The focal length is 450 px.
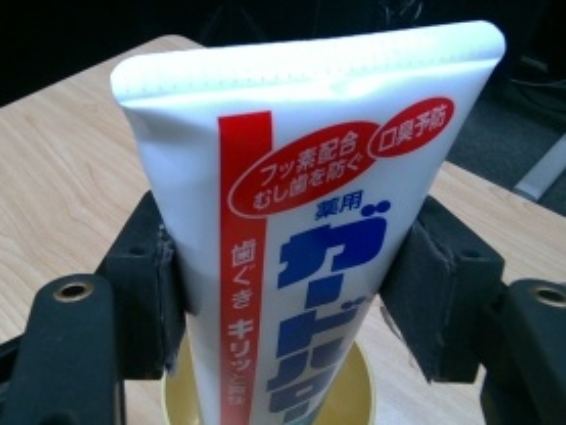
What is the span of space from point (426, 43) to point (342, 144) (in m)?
0.018

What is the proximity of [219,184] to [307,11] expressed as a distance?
1.347 m

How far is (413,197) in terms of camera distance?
7.7cm

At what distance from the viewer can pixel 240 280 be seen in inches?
3.07

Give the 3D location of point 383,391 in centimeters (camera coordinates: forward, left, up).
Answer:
(28.1, -6.1, -11.0)

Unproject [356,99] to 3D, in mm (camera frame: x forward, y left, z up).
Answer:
(60, -10, 15)

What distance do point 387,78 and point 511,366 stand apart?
4.7cm

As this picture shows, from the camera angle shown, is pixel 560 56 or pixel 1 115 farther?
pixel 560 56

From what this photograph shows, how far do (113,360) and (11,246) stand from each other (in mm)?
347

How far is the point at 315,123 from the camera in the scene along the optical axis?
60 millimetres

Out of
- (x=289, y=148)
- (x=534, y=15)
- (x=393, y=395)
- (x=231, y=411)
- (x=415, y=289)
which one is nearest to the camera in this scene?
(x=289, y=148)

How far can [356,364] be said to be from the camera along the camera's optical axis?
0.640 feet

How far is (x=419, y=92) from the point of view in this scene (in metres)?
0.062

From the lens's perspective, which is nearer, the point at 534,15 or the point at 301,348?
the point at 301,348

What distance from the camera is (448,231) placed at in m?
0.083

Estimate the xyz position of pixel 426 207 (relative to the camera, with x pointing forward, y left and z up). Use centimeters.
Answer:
(9.2, -2.9, 0.1)

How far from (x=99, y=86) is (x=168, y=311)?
0.493 metres

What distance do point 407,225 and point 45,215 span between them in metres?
0.359

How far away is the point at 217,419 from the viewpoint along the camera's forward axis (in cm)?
11.9

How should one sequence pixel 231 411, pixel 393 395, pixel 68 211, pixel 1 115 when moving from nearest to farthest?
pixel 231 411, pixel 393 395, pixel 68 211, pixel 1 115

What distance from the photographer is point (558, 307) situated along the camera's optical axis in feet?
0.223

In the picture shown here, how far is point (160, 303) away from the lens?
75 millimetres

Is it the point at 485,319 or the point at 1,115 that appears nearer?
the point at 485,319
